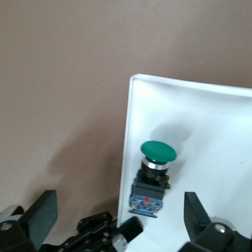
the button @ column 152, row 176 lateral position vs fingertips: Right by 1.1 inches
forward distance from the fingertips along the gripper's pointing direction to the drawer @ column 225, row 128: 3.1 inches
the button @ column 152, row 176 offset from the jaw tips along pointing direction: 3.0 inches
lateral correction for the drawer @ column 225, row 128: Right
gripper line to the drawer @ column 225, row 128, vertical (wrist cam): Up by 1.5 inches
